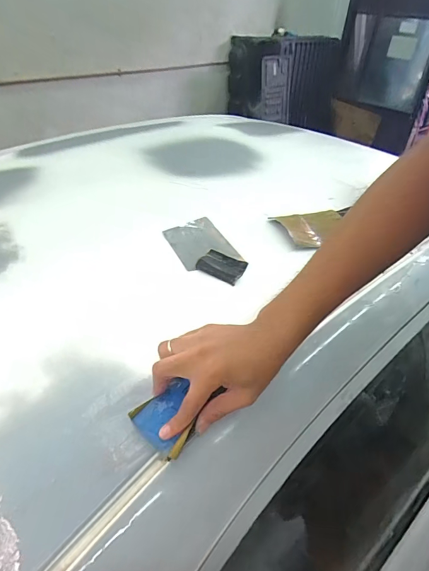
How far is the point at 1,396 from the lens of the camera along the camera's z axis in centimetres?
41.9

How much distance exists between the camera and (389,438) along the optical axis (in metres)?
0.715

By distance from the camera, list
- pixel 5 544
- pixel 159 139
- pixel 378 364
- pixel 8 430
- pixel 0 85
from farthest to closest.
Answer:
pixel 0 85
pixel 159 139
pixel 378 364
pixel 8 430
pixel 5 544

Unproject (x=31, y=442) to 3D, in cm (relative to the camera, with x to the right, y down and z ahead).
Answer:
(-19.7, 16.8, 38.2)

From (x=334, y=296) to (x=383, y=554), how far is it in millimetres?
546

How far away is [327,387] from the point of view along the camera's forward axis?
18.23 inches

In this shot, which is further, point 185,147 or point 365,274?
point 185,147

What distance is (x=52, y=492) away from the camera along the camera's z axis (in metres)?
0.359

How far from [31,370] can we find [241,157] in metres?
0.785

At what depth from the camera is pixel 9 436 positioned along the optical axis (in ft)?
1.268

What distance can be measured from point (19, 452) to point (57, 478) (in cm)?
5.1

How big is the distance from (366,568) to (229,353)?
524mm

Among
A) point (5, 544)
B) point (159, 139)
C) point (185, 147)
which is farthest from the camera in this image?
point (159, 139)

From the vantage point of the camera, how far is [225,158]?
99.2 cm

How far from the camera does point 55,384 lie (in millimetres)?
422

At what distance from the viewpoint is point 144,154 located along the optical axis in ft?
2.952

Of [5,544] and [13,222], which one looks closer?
[5,544]

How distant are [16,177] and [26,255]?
0.902 feet

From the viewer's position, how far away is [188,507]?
1.229ft

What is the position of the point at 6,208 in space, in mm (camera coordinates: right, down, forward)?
(-394, -145, 677)

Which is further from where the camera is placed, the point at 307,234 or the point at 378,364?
the point at 307,234

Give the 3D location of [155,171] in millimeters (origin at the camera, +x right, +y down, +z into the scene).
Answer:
(-143, -277, 871)

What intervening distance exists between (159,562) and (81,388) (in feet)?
0.635
